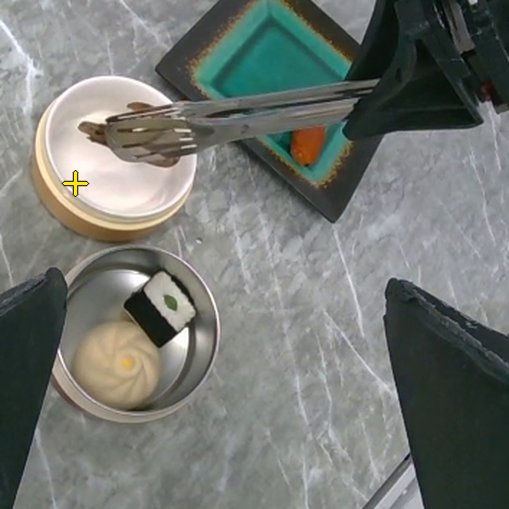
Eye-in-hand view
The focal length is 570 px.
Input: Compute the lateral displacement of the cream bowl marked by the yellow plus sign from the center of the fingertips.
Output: Measured sideways from the fingers, the position of the cream bowl marked by the yellow plus sign is 12 cm left.
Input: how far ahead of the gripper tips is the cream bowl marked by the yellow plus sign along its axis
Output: Projected onto the approach axis, the distance from the fingertips to the cream bowl marked by the yellow plus sign comes to 19 cm.
